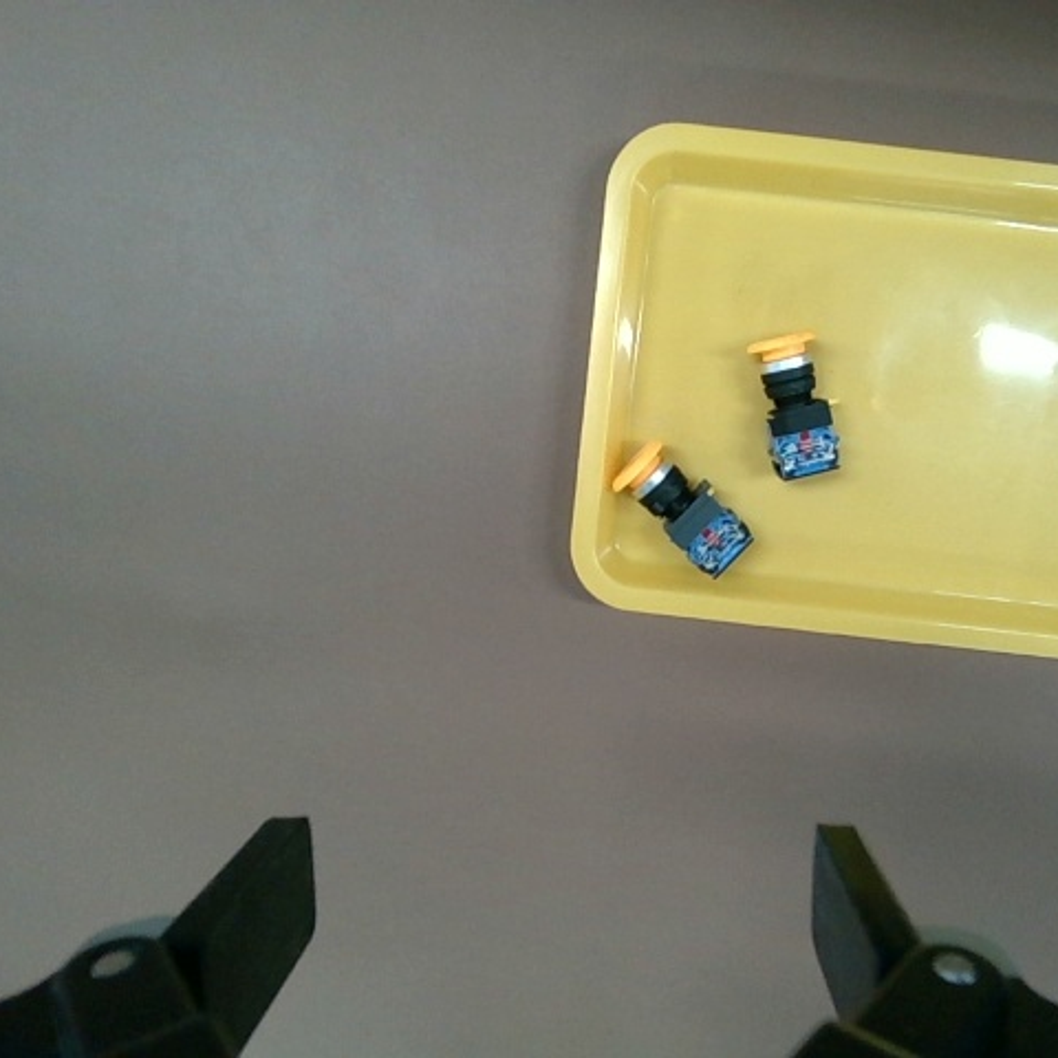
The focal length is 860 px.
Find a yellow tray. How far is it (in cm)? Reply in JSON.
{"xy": [1010, 314], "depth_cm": 48.2}
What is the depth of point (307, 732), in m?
0.531
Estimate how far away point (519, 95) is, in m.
0.474
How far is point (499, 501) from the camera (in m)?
0.507
